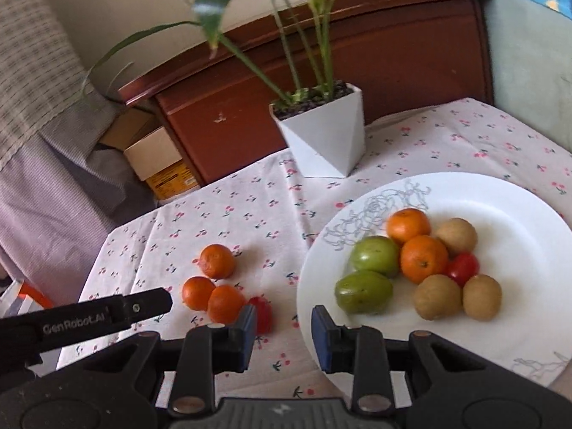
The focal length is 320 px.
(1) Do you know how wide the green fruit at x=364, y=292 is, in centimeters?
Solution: Something like 3.5 cm.
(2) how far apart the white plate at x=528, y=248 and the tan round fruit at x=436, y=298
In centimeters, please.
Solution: Best guess: 8.9 cm.
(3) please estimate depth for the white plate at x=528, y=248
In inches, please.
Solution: Roughly 6.6 in from the viewpoint.
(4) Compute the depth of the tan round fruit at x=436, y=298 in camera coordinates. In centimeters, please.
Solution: Close to 15.5 cm.
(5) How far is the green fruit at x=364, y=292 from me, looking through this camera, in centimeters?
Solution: About 17.8 cm from the camera.
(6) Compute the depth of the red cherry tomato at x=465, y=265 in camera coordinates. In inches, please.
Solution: The depth is 6.6 in.
